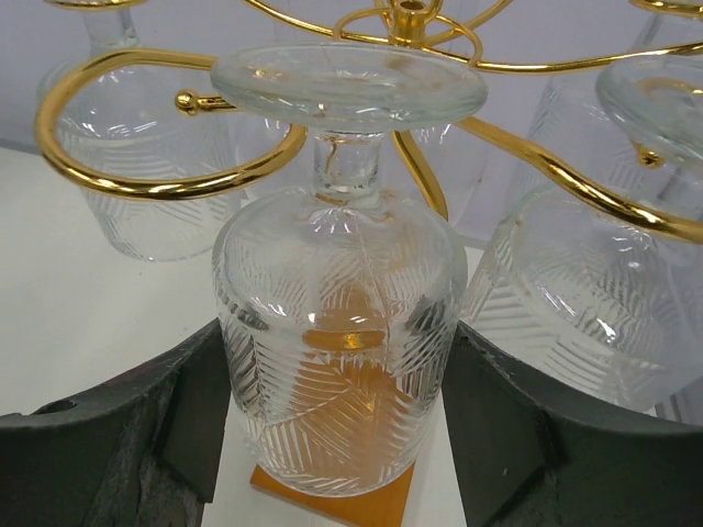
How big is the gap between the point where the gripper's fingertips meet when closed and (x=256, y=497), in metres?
0.26

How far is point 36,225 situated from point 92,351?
0.705ft

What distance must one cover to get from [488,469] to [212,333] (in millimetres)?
79

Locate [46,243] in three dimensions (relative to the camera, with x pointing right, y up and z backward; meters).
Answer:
(-0.359, 0.028, -0.501)

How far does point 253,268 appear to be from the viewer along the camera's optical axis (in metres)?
0.10

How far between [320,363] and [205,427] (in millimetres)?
35

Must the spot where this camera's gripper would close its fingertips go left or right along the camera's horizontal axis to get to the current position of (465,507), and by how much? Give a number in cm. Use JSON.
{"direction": "right", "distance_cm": 3.3}

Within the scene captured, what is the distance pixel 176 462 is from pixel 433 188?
159 mm

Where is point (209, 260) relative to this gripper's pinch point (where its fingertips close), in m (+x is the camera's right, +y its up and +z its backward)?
(-0.161, 0.028, -0.350)

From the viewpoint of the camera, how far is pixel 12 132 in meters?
0.63

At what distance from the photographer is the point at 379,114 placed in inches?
3.34

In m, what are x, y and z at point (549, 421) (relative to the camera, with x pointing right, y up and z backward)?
(0.031, -0.024, -0.067)

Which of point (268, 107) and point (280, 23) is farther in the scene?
point (280, 23)

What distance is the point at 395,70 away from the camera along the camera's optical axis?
0.10 metres

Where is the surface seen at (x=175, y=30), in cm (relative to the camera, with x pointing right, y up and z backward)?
(-19.3, 26.0, -46.7)

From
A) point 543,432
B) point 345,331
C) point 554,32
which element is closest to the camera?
point 543,432

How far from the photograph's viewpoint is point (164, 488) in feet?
0.27

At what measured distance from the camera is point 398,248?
101 millimetres

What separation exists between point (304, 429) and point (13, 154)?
71.2cm

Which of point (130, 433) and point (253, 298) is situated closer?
point (130, 433)

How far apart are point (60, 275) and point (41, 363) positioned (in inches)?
4.40

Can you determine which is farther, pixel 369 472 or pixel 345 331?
pixel 369 472

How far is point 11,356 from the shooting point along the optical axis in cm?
40.5

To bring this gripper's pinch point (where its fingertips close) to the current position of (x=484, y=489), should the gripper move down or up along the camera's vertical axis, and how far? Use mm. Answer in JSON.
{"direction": "down", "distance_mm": 29}

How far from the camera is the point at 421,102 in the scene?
8.7 centimetres

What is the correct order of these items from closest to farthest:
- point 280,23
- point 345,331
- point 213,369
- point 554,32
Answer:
point 345,331, point 213,369, point 554,32, point 280,23

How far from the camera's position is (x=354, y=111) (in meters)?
0.08
